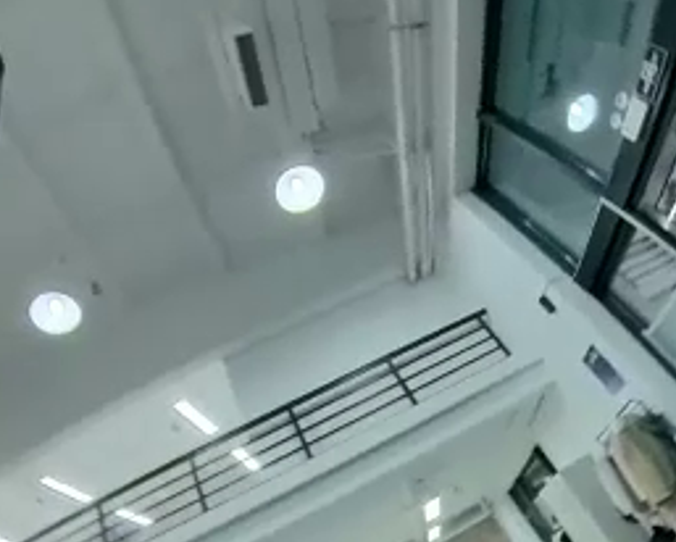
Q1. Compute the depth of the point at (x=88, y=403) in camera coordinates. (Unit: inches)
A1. 185 inches

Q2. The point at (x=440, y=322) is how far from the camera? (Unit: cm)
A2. 471 centimeters

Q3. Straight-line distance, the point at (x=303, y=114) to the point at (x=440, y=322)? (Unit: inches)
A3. 108 inches

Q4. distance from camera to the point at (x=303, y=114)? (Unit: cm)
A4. 399 centimeters

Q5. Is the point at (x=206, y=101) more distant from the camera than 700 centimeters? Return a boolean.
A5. false

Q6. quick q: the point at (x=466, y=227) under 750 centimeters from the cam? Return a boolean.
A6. true

